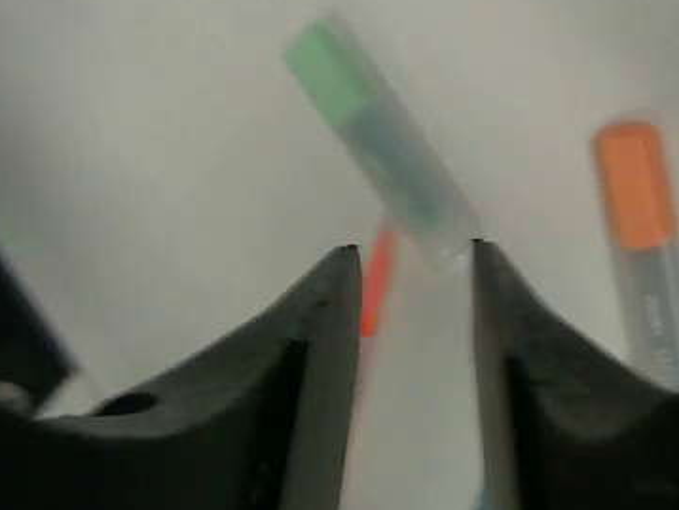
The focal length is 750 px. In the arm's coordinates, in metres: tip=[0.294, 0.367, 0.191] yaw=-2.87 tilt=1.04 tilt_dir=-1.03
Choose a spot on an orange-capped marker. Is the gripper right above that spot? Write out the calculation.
Orange-capped marker: pixel (638, 194)
Where the gripper would land: (597, 247)
Error right in the picture ≈ 0.019 m
Error up in the picture ≈ 0.019 m
Picture right, in the arm's axes = (cos(yaw), sin(yaw)) = (cos(-2.87), sin(-2.87)) = (-0.963, -0.268)
Picture up, in the arm's axes = (-sin(yaw), cos(yaw)) = (0.268, -0.963)
Move = error right × picture right + error up × picture up = 0.019 × (-0.963, -0.268) + 0.019 × (0.268, -0.963) = (-0.013, -0.023) m
New position = tip + move = (0.294, 0.367) + (-0.013, -0.023) = (0.281, 0.344) m
Distance to move = √((-0.013)² + (-0.023)²) = 0.026 m
Lined up (within 0.02 m)? 0.026 ≥ 0.02, so no
